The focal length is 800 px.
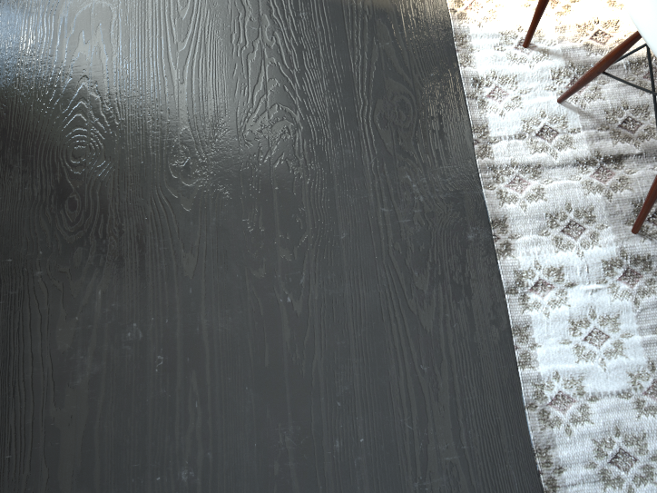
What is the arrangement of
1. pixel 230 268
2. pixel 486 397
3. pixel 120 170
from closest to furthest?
pixel 486 397 < pixel 230 268 < pixel 120 170

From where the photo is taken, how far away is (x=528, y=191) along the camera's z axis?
1.90 meters

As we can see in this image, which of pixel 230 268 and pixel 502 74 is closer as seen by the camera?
pixel 230 268

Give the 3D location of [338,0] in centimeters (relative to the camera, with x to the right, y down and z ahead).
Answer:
(3, -67, 220)

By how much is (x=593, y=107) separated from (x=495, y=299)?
0.57 m

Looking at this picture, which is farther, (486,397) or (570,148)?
(570,148)

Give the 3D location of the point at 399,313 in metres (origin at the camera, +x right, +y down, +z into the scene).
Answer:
(0.16, 0.15, 1.80)

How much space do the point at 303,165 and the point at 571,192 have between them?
25.4 inches

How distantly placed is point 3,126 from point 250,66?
658 millimetres

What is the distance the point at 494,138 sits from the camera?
6.48 ft

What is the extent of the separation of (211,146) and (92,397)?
0.68 metres

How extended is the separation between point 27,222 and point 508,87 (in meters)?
1.24

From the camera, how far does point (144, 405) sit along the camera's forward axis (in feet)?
5.78

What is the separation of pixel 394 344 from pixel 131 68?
3.39 ft

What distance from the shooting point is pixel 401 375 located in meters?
1.74

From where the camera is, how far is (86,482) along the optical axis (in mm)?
1699

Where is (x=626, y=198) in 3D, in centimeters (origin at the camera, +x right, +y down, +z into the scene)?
(70, -11, 187)

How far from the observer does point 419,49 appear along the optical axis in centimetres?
211

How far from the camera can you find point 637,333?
173cm

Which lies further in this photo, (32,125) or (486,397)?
(32,125)

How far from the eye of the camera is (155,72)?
2.14 meters

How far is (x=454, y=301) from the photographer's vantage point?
5.92ft

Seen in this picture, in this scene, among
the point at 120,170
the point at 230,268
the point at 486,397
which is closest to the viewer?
the point at 486,397
